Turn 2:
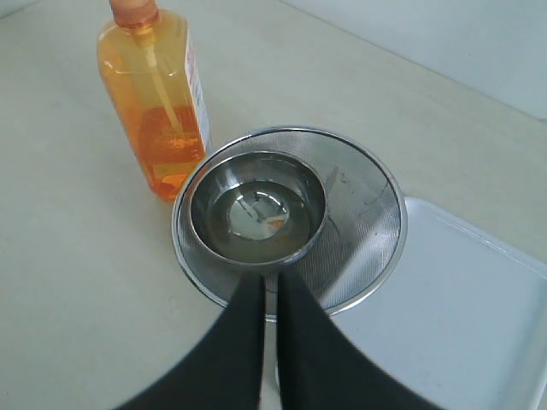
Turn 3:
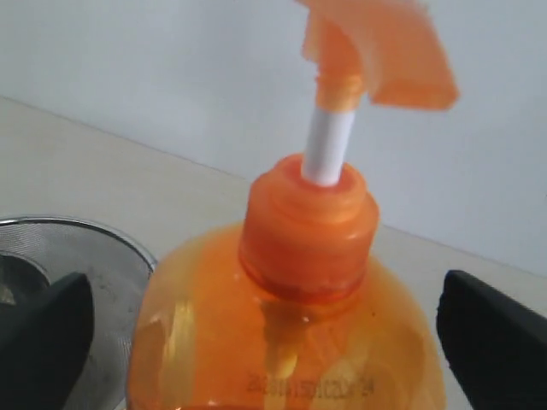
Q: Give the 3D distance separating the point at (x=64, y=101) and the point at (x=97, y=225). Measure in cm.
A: about 41.0 centimetres
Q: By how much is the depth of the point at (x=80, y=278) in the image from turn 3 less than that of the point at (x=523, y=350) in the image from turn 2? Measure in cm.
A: 27.4 centimetres
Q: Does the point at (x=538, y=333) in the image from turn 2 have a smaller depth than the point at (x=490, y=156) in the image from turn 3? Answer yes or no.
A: yes
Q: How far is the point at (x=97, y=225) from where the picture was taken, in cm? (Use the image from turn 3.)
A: about 34.0 centimetres
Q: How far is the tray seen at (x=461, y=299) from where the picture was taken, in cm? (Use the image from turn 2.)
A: about 41.3 centimetres
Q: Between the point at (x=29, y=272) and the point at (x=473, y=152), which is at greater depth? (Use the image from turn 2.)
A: the point at (x=473, y=152)
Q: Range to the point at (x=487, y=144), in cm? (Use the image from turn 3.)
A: about 45.4 centimetres
